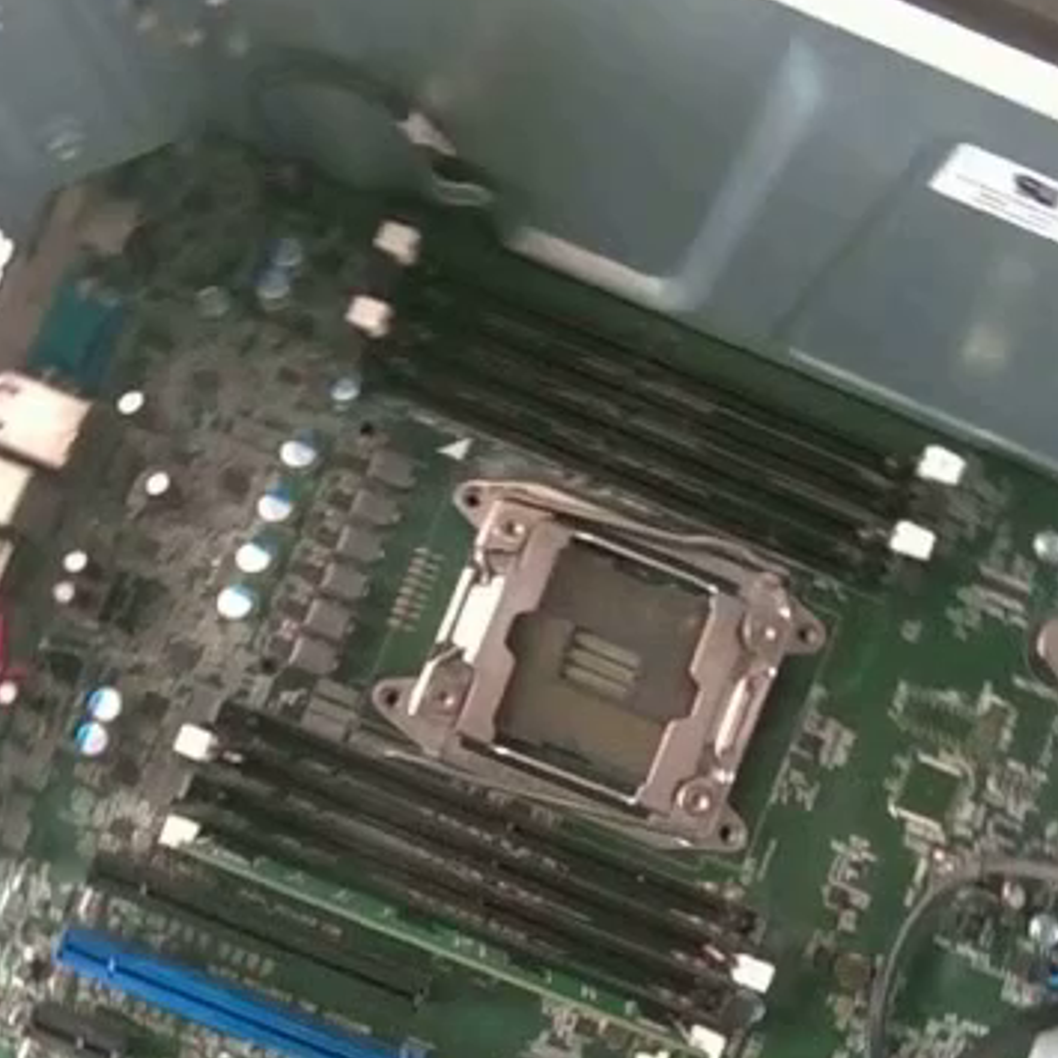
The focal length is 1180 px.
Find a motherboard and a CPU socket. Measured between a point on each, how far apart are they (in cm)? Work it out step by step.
Motherboard: at (520, 683), depth: about 30.2 cm
CPU socket: at (600, 669), depth: about 30.4 cm
Difference in the image plane: about 2.1 cm
Depth difference = 30.4 - 30.2 = 0.2 cm
Distance = sqrt(difference in the image plane^2 + depth difference^2) = sqrt(2.1^2 + 0.2^2) = 2.1 cm
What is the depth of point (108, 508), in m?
0.30
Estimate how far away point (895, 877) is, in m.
0.31
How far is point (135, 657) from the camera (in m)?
0.30
